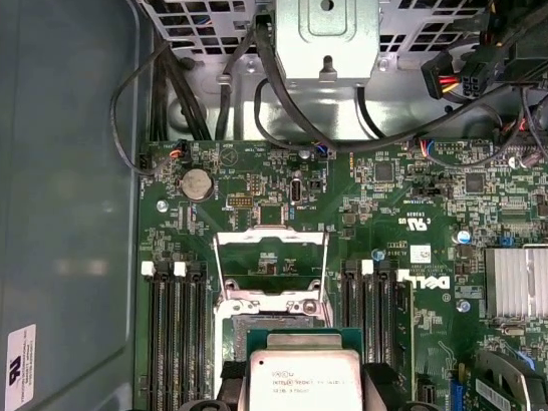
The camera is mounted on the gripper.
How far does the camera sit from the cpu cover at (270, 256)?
about 0.259 m
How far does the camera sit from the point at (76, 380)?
about 0.191 m
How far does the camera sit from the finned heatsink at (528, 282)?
about 0.242 m
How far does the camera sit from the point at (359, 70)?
about 0.183 m
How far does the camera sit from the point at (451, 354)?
about 0.250 m
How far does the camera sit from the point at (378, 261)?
about 0.247 m
